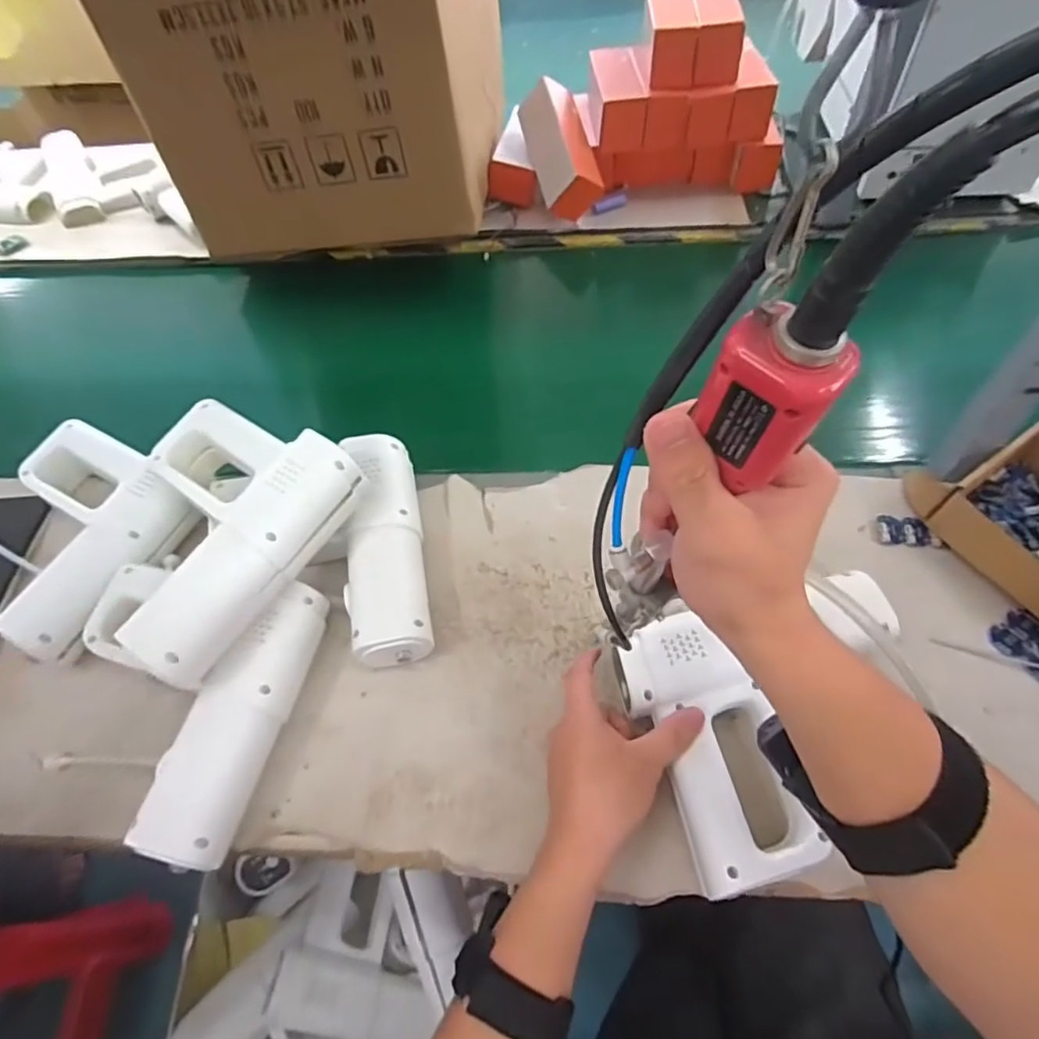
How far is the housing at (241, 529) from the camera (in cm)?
50.3
